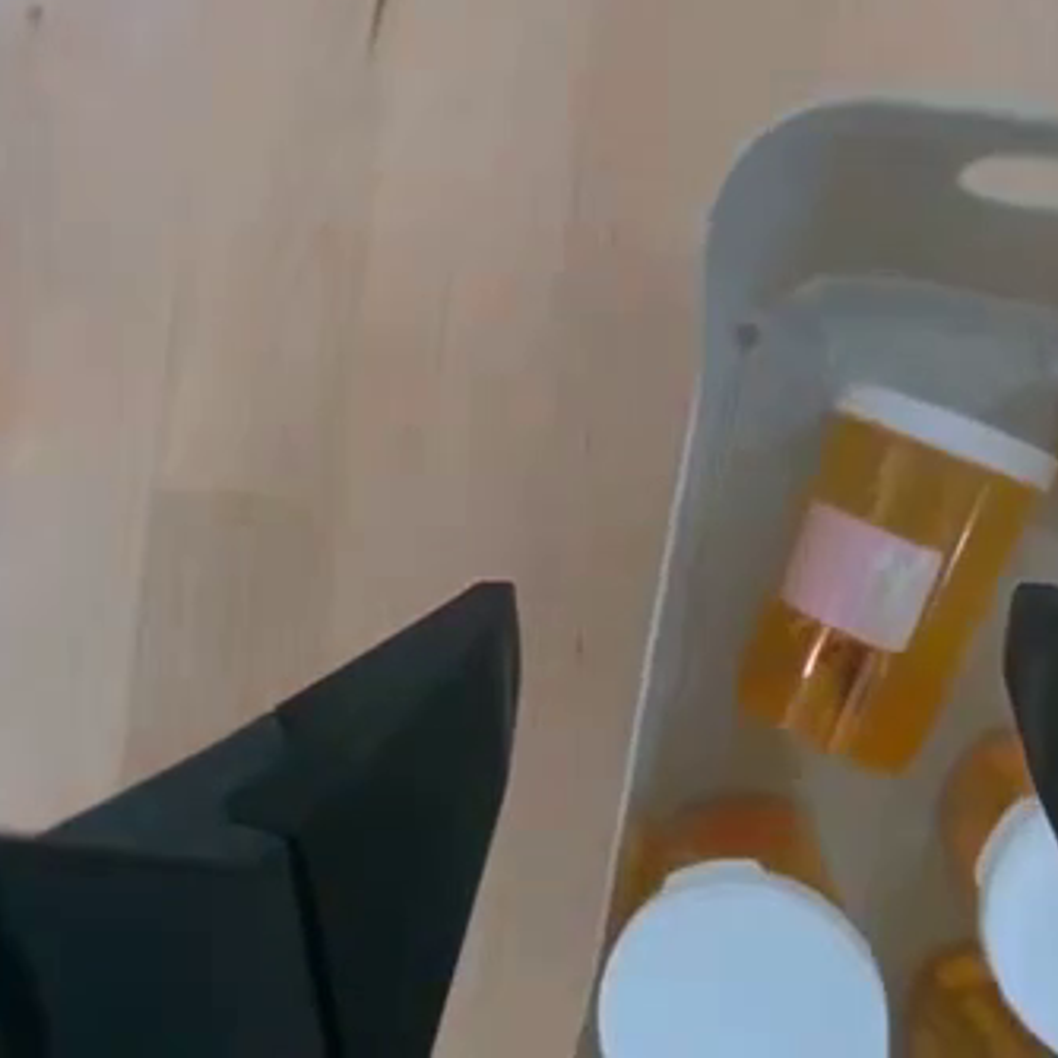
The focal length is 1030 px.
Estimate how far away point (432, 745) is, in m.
0.081
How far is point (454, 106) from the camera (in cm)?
23.9
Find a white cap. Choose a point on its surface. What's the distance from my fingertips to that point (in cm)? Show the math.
Where the fingertips would meet: at (766, 657), depth ≈ 10.9 cm
White cap: at (742, 974), depth ≈ 15.6 cm
Ahead = object depth - fingertip depth = 15.6 - 10.9 = 4.7 cm
Right of the fingertips ≈ 0.1 cm
Down from the fingertips ≈ 5.6 cm
Distance = √(ahead² + right² + down²) = √(4.7² + 0.1² + 5.6²) = 7.3 cm
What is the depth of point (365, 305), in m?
0.239
